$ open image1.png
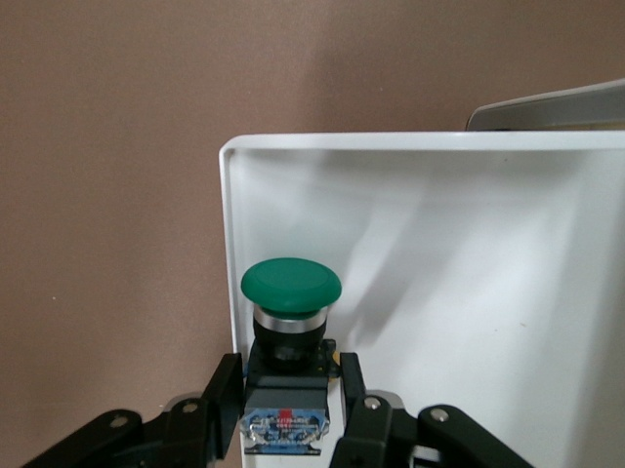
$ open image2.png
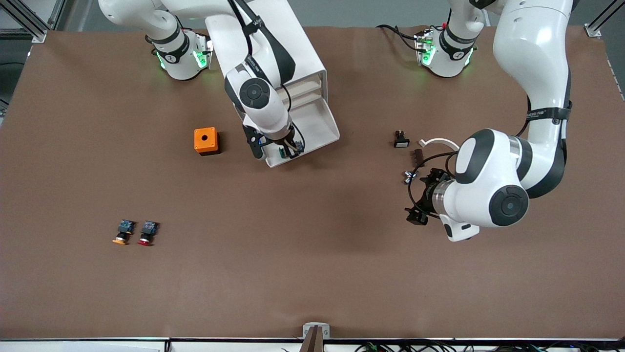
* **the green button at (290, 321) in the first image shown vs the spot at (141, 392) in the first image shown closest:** The green button at (290, 321) in the first image shown
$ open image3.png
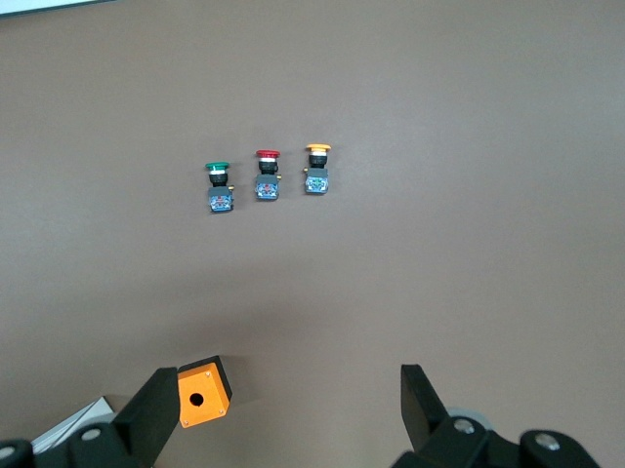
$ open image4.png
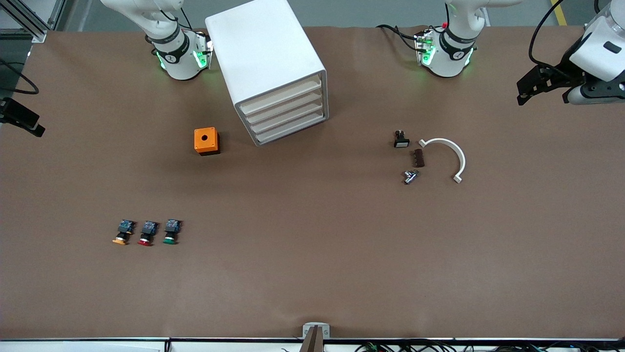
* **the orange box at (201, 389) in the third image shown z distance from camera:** 585 mm
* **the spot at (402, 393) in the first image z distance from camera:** 188 mm
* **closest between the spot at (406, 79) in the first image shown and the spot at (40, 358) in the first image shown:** The spot at (406, 79) in the first image shown
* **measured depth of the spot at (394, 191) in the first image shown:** 150 mm
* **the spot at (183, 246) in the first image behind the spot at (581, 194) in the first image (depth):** 99 mm
